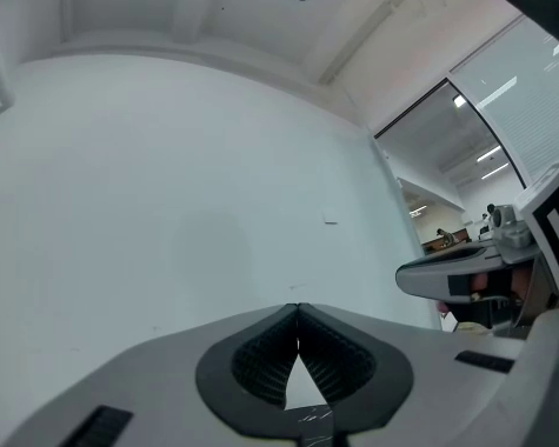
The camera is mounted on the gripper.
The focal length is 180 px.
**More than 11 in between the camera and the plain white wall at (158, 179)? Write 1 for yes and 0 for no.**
1

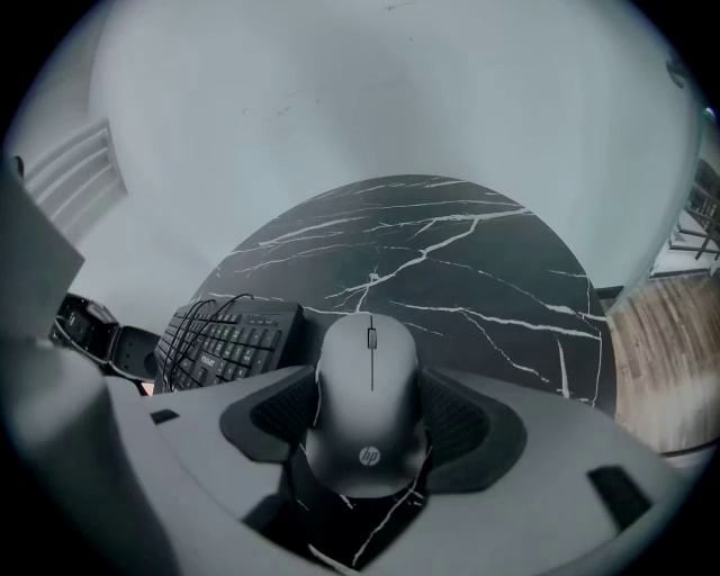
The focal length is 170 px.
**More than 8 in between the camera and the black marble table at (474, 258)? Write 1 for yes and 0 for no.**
0

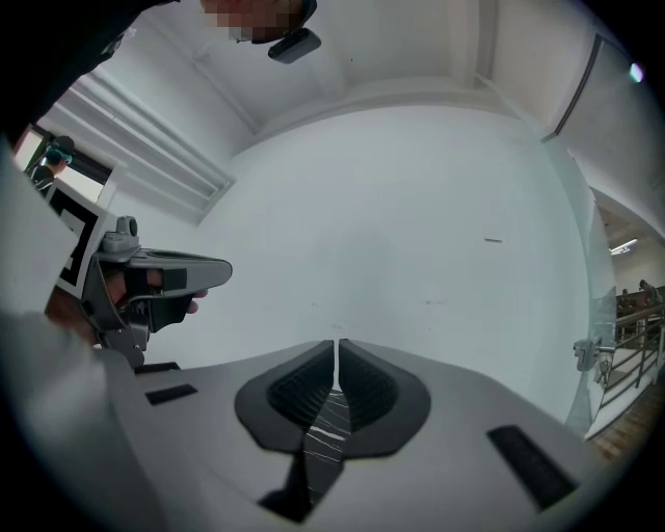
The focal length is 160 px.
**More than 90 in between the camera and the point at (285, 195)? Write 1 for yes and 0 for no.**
0

